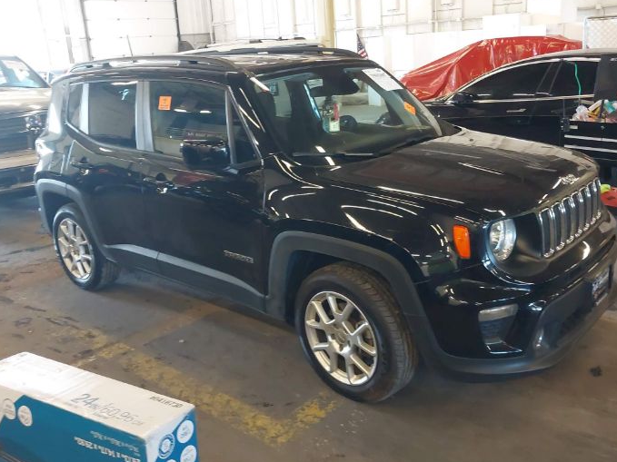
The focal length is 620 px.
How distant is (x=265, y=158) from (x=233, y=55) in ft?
3.61

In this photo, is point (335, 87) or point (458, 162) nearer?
point (458, 162)

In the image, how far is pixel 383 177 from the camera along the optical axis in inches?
119

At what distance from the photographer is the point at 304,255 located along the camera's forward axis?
322 cm

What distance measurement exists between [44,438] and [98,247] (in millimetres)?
2817

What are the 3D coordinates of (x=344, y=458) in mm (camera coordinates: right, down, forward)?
(164, 1028, 2807)

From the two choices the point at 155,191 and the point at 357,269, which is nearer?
the point at 357,269

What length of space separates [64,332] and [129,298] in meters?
0.62

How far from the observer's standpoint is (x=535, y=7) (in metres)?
11.9

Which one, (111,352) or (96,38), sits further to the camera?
(96,38)

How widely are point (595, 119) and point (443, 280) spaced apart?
3.71 metres

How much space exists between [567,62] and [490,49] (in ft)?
10.00

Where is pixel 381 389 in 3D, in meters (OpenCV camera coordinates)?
(0.36, 0.78, 3.05)

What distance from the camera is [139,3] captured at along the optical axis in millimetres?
17938

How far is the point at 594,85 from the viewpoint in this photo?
19.9ft

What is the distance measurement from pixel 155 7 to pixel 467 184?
17524 mm

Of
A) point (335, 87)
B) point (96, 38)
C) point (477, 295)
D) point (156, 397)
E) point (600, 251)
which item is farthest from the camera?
point (96, 38)

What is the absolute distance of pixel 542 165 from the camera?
3203 mm

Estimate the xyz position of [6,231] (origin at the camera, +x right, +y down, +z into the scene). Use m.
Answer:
(-3.33, 0.01, 6.88)

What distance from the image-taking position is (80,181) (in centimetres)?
443

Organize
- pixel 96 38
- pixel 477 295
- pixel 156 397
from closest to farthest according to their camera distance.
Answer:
1. pixel 156 397
2. pixel 477 295
3. pixel 96 38

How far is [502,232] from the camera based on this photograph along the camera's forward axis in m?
2.76

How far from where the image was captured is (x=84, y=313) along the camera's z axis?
458 cm
